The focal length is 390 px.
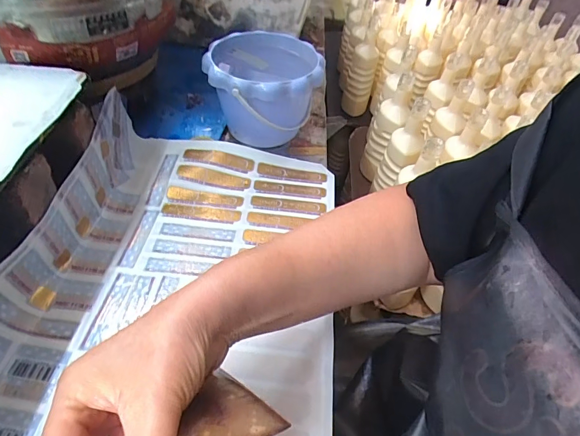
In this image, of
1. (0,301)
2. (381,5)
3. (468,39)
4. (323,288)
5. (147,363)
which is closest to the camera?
(147,363)

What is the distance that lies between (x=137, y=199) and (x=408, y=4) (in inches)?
45.12

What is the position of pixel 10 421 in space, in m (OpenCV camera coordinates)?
(-0.214, 0.156, 0.300)

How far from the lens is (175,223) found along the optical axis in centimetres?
44.8

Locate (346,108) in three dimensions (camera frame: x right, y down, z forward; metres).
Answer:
(0.165, -0.317, 1.136)

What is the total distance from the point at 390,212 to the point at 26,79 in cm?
37.5

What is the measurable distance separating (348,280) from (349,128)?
3.000ft

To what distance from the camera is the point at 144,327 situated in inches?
8.79

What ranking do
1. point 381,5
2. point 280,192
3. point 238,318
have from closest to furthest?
point 238,318
point 280,192
point 381,5

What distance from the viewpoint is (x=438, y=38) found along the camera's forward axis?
3.510 feet

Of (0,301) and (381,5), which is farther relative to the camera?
(381,5)

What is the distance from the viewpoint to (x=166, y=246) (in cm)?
42.4

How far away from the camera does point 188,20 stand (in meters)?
0.68

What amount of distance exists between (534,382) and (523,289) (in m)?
0.04

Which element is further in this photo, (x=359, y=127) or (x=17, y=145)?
(x=359, y=127)

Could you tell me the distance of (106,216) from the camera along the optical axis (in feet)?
1.45

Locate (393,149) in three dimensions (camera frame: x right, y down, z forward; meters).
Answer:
(0.203, -0.134, 0.772)

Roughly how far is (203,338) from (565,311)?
0.18 meters

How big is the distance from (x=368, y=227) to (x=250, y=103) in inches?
9.51

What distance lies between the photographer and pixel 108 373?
209mm

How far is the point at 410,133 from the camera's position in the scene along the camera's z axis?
75.1 centimetres

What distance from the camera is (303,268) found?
27.6cm

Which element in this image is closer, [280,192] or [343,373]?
[343,373]
